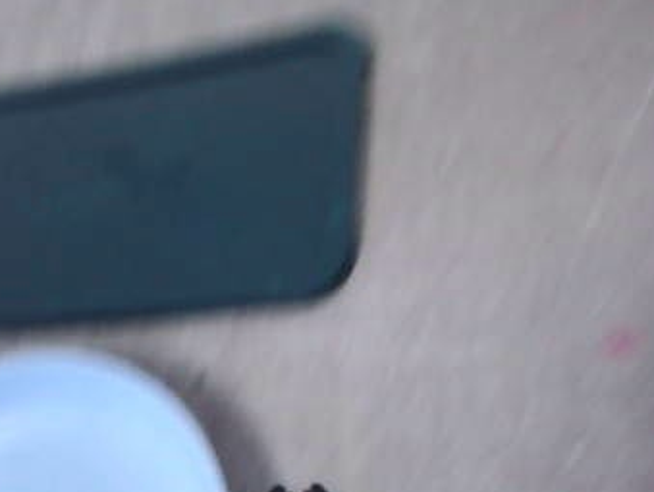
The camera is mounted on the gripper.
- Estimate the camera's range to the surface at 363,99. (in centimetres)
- 40.1 centimetres
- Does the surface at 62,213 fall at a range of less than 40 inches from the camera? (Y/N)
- Y
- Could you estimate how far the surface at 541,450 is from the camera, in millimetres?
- 289 millimetres
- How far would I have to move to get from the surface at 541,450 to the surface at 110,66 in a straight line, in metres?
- 0.310 metres
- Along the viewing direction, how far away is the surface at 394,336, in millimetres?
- 331 millimetres
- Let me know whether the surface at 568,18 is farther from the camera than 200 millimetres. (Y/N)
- Y
